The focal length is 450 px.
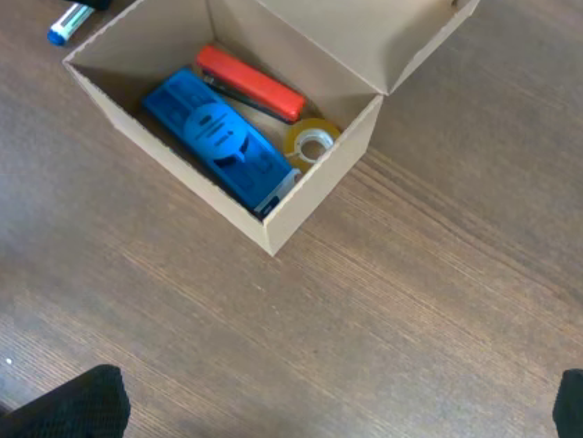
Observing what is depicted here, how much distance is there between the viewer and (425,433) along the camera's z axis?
358mm

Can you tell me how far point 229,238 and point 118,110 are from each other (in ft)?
0.452

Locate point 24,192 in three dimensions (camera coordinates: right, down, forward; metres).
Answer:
(-0.232, -0.023, 0.422)

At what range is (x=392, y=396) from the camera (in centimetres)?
36.6

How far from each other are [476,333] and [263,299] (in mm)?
189

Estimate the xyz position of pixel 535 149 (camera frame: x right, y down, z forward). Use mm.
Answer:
(244, -70, 425)

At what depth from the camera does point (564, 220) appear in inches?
15.92

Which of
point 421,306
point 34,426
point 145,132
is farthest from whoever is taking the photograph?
point 421,306

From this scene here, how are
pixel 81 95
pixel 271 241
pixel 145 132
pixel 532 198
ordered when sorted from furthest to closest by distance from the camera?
pixel 81 95
pixel 532 198
pixel 271 241
pixel 145 132

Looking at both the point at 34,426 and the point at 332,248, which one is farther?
the point at 332,248

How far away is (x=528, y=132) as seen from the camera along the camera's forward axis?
430 mm

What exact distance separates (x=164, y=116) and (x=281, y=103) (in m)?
0.103

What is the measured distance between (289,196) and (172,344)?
0.556ft

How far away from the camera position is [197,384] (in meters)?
0.374

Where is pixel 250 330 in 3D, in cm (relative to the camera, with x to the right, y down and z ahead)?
(-3.3, 9.3, 38.4)

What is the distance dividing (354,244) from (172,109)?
20.1 cm

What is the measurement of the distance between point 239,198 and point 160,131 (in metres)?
0.106

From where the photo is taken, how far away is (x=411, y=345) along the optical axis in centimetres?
37.7

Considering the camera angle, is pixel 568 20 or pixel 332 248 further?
pixel 568 20

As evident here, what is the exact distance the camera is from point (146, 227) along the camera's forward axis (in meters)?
0.411

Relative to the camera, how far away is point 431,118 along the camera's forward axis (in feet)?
1.429

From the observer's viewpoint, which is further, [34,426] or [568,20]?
[568,20]

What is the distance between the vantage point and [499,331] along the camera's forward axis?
1.241 ft
